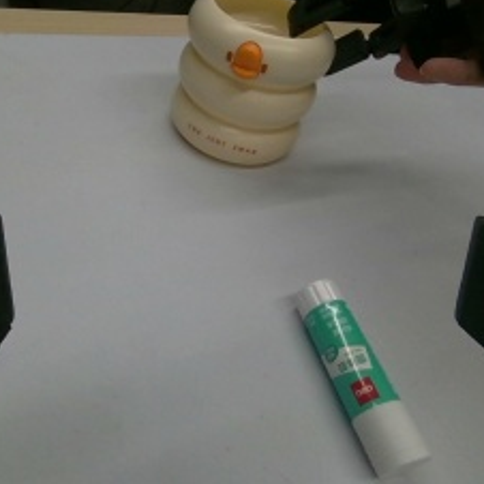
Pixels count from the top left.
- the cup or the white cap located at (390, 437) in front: the white cap
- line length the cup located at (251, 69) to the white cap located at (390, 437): 0.214 m
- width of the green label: 0.024 m
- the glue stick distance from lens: 0.212 m
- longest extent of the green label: 0.055 m
